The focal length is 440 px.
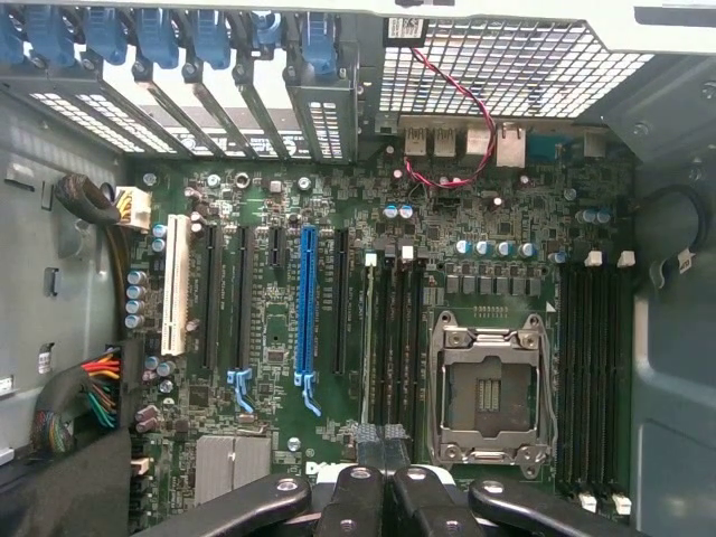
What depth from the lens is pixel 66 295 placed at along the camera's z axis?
0.237 meters

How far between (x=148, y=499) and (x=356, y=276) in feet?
0.639

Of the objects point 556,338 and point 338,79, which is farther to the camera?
point 556,338

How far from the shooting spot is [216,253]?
0.276 meters

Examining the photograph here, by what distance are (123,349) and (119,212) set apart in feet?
0.265

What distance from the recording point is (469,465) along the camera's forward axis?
279 millimetres

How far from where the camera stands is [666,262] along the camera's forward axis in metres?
0.256

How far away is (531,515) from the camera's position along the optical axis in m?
0.091

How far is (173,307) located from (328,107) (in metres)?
0.156

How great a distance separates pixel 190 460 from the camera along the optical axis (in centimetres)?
27.9

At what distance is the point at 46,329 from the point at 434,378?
0.717 ft

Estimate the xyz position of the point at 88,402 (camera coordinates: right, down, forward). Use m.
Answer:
(-0.156, 0.075, 0.254)

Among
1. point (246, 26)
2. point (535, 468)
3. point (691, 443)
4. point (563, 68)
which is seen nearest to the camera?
point (246, 26)

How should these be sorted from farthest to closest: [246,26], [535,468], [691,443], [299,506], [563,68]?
[535,468]
[691,443]
[563,68]
[246,26]
[299,506]

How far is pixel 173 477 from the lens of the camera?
0.279 m

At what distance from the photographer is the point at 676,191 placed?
244 millimetres

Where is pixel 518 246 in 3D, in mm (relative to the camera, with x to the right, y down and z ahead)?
(104, -18, 284)

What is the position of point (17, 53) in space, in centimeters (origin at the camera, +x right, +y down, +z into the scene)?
(-13.5, -8.8, 17.4)

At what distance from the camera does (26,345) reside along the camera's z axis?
0.685 ft

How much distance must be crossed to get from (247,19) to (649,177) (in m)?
0.247

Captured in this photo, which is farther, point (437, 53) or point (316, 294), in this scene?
point (316, 294)

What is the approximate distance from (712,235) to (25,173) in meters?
0.341

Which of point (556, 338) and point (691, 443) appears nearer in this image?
point (691, 443)
